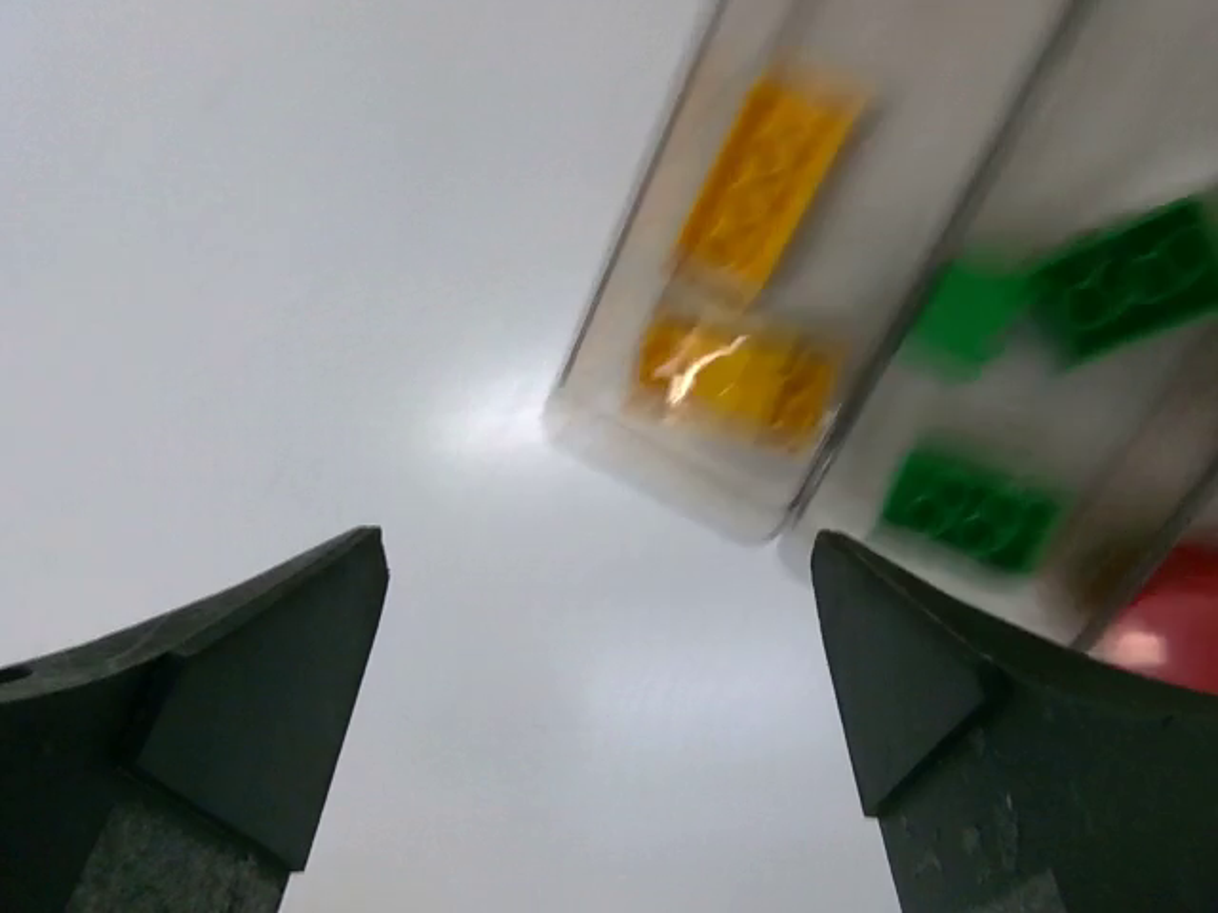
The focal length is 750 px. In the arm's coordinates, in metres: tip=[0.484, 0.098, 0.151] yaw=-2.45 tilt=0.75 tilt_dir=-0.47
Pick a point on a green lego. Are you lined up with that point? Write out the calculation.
Green lego: pixel (1139, 276)
Where the gripper would land if lowered vertically: (735, 439)
Error right in the picture: about 0.113 m
Error up in the picture: about 0.055 m
Picture right, in the arm's axes = (cos(yaw), sin(yaw)) = (cos(-2.45), sin(-2.45)) = (-0.770, -0.638)
Picture up, in the arm's axes = (-sin(yaw), cos(yaw)) = (0.638, -0.770)
Move = error right * picture right + error up * picture up = 0.113 * (-0.770, -0.638) + 0.055 * (0.638, -0.770) = (-0.052, -0.114) m
New position = tip + move = (0.484, 0.098) + (-0.052, -0.114) = (0.432, -0.016) m
Length of the move = sqrt((-0.052)^2 + (-0.114)^2) = 0.125 m
Lined up (within 0.02 m)? 0.125 >= 0.02, so no
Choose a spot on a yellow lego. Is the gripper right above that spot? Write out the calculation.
Yellow lego: pixel (792, 128)
Where the gripper would land if lowered vertically: (735, 439)
Error right in the picture: about 0.020 m
Error up in the picture: about 0.098 m
Picture right, in the arm's axes = (cos(yaw), sin(yaw)) = (cos(-2.45), sin(-2.45)) = (-0.770, -0.638)
Picture up, in the arm's axes = (-sin(yaw), cos(yaw)) = (0.638, -0.770)
Move = error right * picture right + error up * picture up = 0.020 * (-0.770, -0.638) + 0.098 * (0.638, -0.770) = (0.047, -0.088) m
New position = tip + move = (0.484, 0.098) + (0.047, -0.088) = (0.531, 0.010) m
Length of the move = sqrt(0.047^2 + (-0.088)^2) = 0.100 m
Lined up (within 0.02 m)? 0.100 >= 0.02, so no
